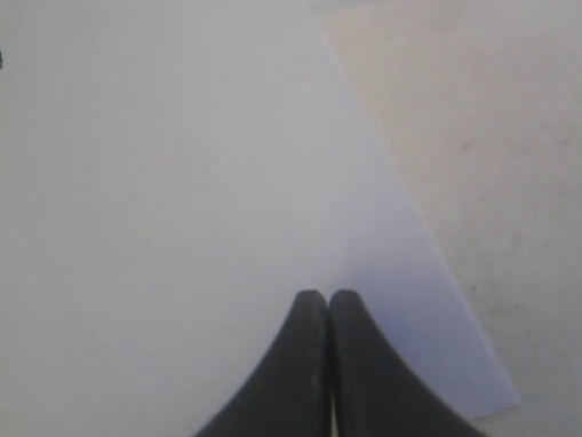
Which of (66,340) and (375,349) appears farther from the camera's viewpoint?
(66,340)

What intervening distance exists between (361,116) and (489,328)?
5.0cm

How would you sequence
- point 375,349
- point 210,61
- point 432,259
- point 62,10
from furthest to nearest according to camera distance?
point 62,10 > point 210,61 > point 432,259 > point 375,349

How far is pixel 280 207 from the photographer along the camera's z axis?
132 millimetres

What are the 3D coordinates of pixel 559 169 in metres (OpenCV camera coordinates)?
(0.048, -0.009, 0.098)

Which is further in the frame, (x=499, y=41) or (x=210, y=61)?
(x=210, y=61)

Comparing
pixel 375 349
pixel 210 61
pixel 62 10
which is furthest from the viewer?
pixel 62 10

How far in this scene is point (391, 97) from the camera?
0.376 feet

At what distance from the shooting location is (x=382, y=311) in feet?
0.395

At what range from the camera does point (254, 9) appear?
0.134 meters

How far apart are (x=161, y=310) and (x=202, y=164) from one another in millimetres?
42

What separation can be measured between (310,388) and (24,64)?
15.5 cm

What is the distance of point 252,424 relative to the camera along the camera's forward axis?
7.4 centimetres

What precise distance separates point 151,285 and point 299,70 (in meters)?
0.072

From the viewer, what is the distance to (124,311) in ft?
0.539

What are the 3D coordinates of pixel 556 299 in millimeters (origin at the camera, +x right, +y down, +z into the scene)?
(48, 14, 101)

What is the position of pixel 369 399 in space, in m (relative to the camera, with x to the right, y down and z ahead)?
(0.011, 0.024, 0.077)

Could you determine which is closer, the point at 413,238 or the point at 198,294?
the point at 413,238

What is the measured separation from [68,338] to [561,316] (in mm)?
141

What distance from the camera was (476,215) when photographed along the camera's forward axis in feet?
0.349

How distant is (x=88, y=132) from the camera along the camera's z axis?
0.170 metres

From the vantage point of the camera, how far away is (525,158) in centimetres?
10.1
